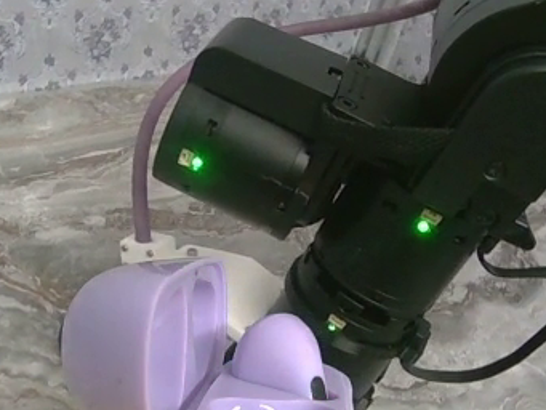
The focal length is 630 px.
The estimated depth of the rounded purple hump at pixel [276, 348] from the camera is 8.7 cm.
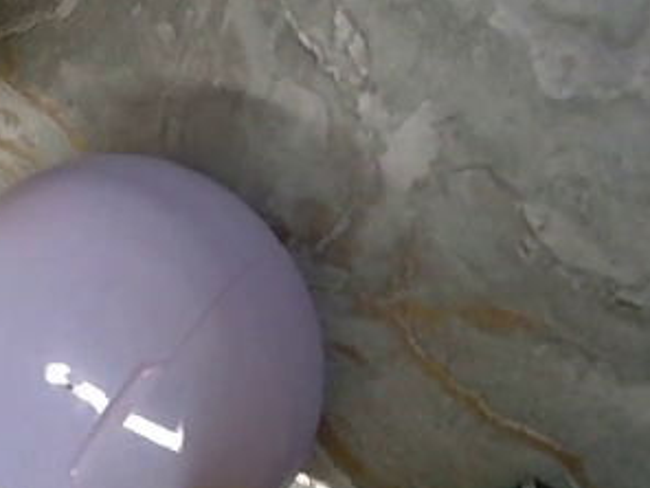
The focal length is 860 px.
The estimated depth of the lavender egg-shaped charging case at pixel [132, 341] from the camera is 9.0 cm.
